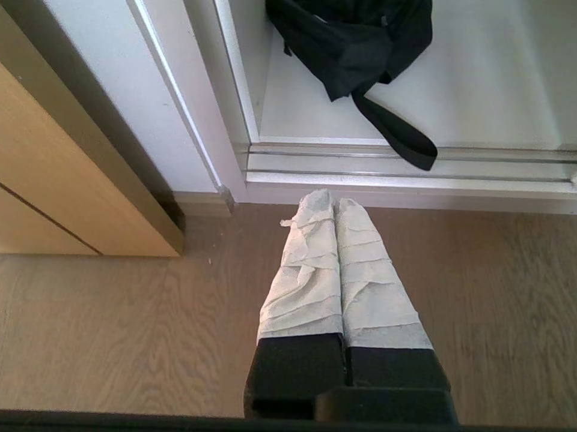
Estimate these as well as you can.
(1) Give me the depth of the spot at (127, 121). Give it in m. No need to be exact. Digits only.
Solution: 0.57
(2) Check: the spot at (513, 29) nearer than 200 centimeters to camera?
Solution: yes
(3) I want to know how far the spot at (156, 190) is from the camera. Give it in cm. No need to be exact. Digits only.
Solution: 74
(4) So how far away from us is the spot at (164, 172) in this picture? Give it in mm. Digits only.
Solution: 693
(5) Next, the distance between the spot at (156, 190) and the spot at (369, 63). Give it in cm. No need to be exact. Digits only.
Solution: 47
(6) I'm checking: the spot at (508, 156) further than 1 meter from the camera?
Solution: no
